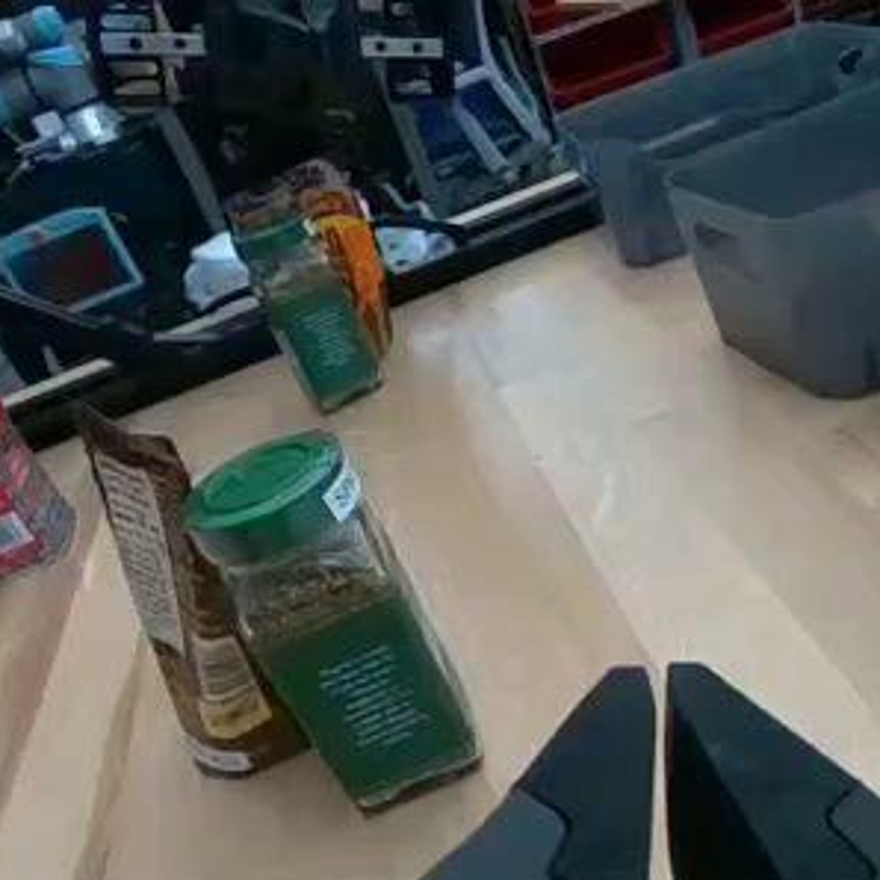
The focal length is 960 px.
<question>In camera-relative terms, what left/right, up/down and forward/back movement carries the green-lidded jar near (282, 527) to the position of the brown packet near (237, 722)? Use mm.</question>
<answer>left 36, down 62 and forward 74</answer>
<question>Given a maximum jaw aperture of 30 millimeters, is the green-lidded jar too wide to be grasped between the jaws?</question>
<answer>yep</answer>
